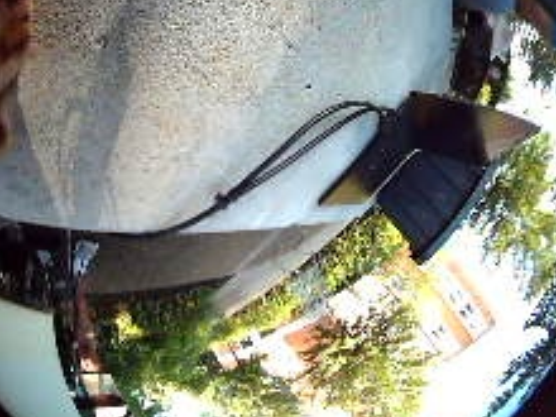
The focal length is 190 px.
I need to know if pixel (344, 163) is closer than 16cm to the camera.
a. No
b. Yes
Answer: a
Pixel (327, 271) — depth?
a. 218cm
b. 473cm
c. 101cm
Answer: b
From pixel (205, 271), how far is pixel (150, 155)?
a. 182cm
b. 121cm
Answer: a
Tell me the distance from the viewpoint to pixel (150, 155).
a. 19cm
b. 10cm
Answer: b
Give me the difference in range between pixel (205, 271) and pixel (246, 152), the first being farther.
a. 242cm
b. 100cm
c. 156cm
Answer: c
